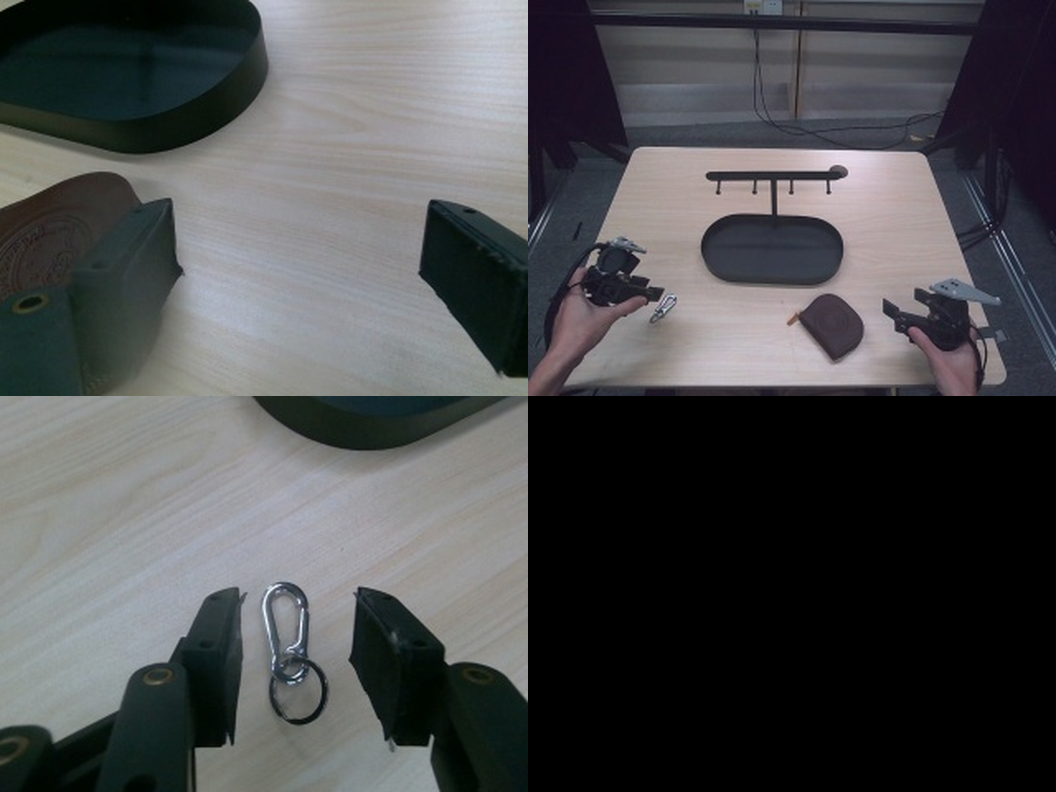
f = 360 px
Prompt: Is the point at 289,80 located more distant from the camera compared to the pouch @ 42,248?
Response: Yes

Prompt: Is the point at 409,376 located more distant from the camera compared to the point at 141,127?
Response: No

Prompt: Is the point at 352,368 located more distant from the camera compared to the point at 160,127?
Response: No

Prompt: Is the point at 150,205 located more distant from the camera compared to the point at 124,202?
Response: No

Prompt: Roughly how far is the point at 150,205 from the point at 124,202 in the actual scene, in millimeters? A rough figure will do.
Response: The real-world distance between the point at 150,205 and the point at 124,202 is approximately 86 mm.

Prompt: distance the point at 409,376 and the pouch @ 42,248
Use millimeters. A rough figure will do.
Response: The vector from the point at 409,376 to the pouch @ 42,248 has a length of 168 mm.

